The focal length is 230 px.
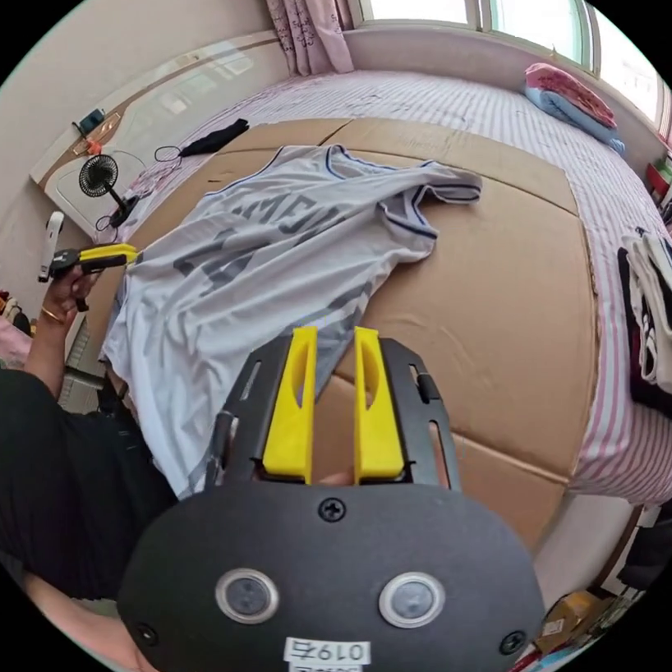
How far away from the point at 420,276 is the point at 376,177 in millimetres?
264

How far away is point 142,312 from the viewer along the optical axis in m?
0.41

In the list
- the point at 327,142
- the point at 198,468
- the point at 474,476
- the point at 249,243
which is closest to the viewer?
the point at 474,476

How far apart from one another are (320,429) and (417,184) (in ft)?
1.48

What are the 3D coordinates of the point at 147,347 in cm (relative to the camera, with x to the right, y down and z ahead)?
(-38.4, 2.5, 37.8)

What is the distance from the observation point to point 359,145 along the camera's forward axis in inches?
20.24

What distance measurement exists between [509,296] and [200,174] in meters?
1.05

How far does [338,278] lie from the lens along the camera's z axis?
344mm

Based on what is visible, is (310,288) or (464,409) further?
(310,288)

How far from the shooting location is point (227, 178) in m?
0.59

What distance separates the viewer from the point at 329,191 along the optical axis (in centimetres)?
43.4

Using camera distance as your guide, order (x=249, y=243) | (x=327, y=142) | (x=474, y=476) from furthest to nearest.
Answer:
1. (x=327, y=142)
2. (x=249, y=243)
3. (x=474, y=476)

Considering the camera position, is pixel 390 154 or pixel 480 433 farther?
pixel 390 154

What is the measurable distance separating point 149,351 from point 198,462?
9.77 inches

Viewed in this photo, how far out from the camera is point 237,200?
1.623 feet

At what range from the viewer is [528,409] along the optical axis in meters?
0.23

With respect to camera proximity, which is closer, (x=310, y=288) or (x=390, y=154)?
(x=310, y=288)

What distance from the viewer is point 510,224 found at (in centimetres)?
33.4

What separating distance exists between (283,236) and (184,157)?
45.79 inches

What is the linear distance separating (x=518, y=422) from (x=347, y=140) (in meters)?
0.78

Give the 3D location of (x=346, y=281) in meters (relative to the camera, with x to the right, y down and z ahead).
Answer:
(0.015, -0.082, 0.340)

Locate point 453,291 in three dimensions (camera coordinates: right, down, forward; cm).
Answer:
(17.0, -6.5, 30.7)

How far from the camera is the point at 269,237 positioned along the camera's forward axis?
1.342ft
